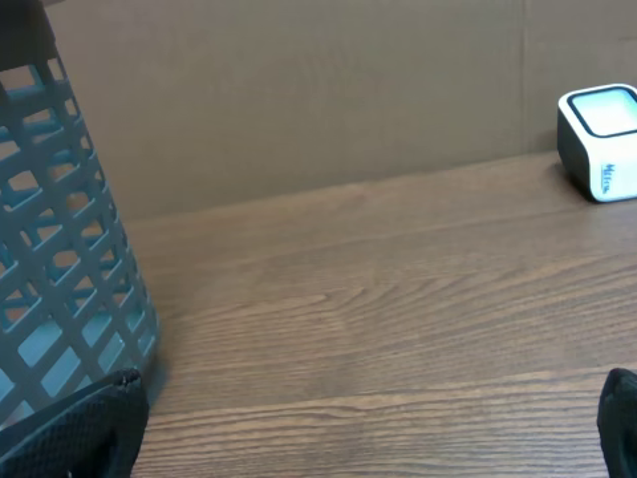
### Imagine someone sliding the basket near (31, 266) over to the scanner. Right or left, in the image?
Right.

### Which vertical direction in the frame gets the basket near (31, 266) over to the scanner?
Up.

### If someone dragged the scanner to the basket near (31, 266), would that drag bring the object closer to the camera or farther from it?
Closer.

